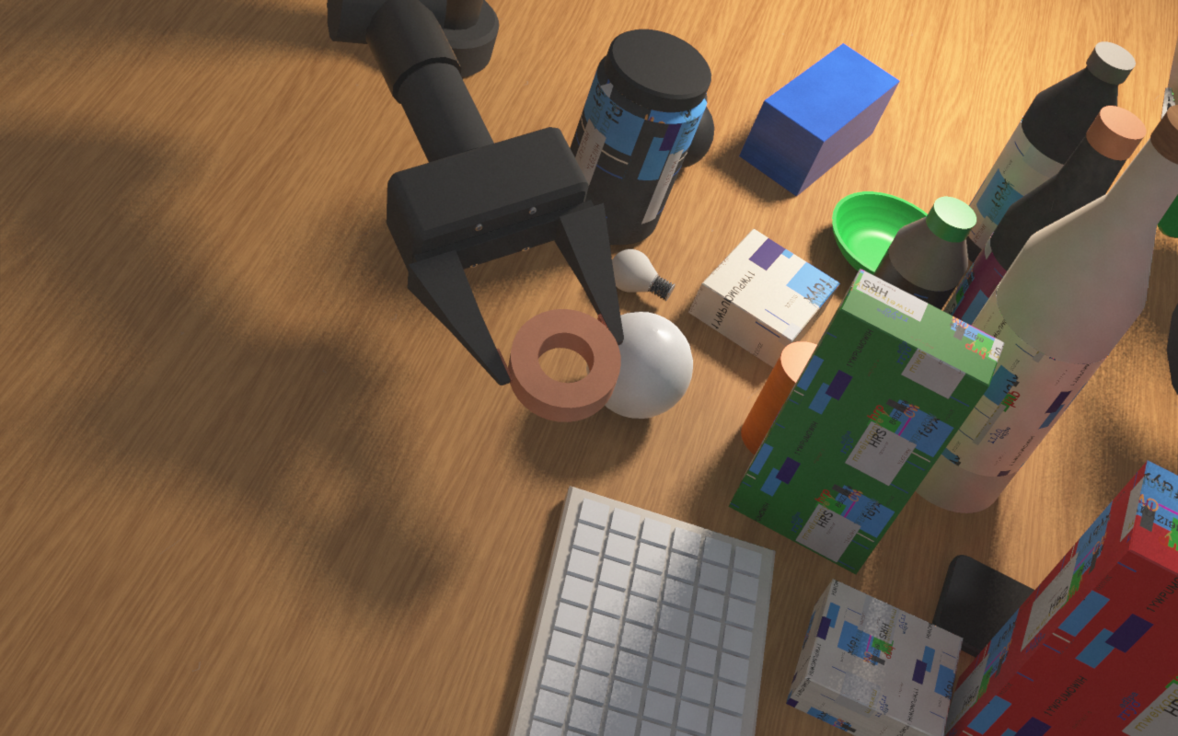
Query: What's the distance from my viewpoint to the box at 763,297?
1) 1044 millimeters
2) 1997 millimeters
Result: 1)
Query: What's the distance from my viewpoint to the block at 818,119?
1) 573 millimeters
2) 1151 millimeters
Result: 2)
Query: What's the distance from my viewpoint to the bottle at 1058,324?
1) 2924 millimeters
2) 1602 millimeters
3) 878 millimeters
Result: 3)
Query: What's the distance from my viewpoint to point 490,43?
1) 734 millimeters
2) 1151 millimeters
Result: 2)
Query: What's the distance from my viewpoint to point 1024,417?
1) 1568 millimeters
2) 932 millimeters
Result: 2)
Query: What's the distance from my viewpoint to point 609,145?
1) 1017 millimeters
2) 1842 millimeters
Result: 1)
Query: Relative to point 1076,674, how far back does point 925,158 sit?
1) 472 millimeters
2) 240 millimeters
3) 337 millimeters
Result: 1)
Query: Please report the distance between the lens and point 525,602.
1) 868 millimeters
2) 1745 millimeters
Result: 1)
